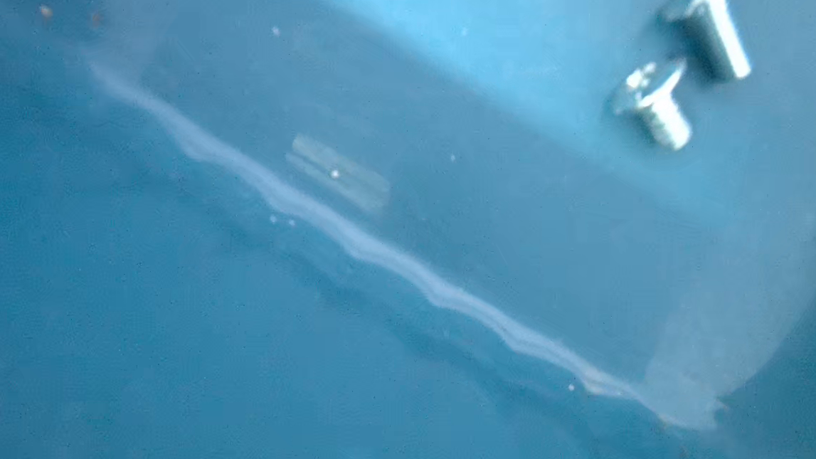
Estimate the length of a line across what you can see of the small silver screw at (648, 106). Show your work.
Actual size ≈ 1.0 cm
Edge pixels: (612, 109), (677, 104)
Size in the image = sqrt((677 - 612)^2 + (109 - 104)^2) = 65 px
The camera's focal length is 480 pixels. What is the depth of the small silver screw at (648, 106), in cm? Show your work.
Distance from the camera = focal length * actual size / size in the image = 480 * 1.0 / 65 = 7.4 cm
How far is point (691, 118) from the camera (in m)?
0.08
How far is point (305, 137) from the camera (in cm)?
8.2
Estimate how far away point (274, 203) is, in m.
0.08
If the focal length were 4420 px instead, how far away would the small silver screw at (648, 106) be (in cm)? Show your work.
Distance from the camera = focal length * actual size / size in the image = 4420 * 1.0 / 65 = 68.0 cm
